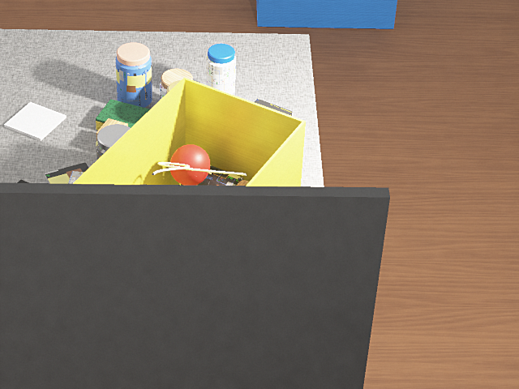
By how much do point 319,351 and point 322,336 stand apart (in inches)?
1.26

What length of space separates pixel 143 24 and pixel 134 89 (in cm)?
166.4

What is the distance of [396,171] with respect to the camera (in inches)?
144.29

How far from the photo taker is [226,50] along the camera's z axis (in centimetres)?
256.1

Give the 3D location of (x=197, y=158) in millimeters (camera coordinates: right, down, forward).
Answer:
(-115, -67, 2302)

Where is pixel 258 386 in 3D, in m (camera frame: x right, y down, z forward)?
(-0.002, 0.294, 1.886)

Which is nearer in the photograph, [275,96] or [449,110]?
[275,96]

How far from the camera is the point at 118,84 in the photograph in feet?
8.522

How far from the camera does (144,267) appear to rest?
67.47 inches

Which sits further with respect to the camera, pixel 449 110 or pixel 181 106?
pixel 449 110

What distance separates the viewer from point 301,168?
7.645ft

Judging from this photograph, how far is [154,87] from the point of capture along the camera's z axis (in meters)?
2.691

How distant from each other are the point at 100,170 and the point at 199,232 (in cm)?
53.9

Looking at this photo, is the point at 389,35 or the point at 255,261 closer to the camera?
the point at 255,261

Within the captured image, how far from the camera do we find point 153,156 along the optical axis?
233.9 cm

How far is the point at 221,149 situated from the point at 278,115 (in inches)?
6.93

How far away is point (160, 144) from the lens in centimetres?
234.9

